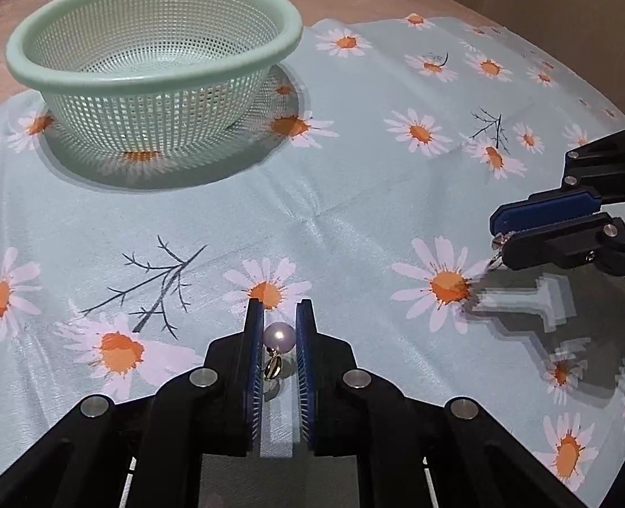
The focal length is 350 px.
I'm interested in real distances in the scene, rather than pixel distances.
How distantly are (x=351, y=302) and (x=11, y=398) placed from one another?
173 millimetres

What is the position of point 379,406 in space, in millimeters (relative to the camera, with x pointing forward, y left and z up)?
(73, -15, -34)

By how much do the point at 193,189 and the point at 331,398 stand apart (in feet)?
0.499

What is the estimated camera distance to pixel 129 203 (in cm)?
17.7

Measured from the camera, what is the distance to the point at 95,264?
0.154 m

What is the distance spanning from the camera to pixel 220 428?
70mm

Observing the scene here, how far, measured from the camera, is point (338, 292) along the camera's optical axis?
0.576ft

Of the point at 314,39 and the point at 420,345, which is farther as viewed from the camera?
the point at 314,39

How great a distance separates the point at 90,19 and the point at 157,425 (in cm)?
31.2

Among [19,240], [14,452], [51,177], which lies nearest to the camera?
[14,452]

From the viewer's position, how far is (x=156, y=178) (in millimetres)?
191

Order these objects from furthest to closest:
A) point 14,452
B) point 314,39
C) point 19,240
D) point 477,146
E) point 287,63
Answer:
point 314,39 > point 287,63 > point 477,146 > point 19,240 > point 14,452

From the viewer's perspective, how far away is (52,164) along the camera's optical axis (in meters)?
0.178

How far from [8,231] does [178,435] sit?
0.175 m

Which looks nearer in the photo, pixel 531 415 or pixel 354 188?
pixel 531 415

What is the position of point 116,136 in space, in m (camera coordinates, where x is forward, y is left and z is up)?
(0.174, 0.113, 0.067)

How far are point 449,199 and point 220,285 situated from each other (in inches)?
6.28

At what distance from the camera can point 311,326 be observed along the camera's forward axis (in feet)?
0.355

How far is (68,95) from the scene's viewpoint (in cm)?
12.5

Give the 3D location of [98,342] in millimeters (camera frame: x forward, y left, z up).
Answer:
(135, 95, -42)

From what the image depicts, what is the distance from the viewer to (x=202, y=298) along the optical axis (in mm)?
159

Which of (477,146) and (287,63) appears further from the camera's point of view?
(287,63)

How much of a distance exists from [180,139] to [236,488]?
0.188 metres
